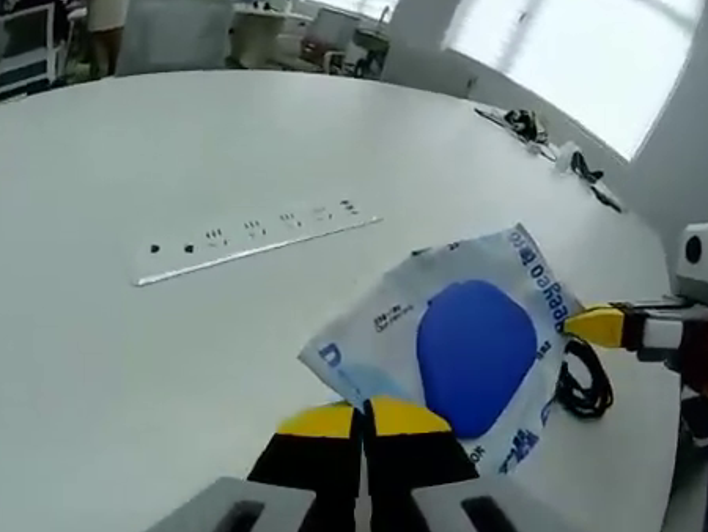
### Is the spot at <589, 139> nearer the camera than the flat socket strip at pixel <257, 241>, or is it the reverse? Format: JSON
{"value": "flat socket strip at pixel <257, 241>"}

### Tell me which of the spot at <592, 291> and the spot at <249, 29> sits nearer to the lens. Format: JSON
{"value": "spot at <592, 291>"}

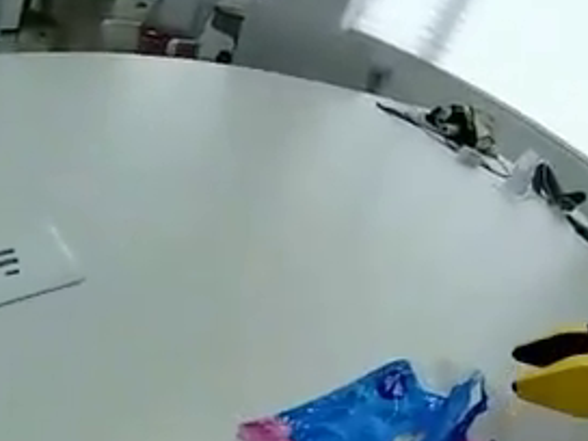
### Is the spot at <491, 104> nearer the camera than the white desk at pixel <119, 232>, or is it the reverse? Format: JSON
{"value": "white desk at pixel <119, 232>"}

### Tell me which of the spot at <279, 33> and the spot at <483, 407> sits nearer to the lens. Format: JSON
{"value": "spot at <483, 407>"}

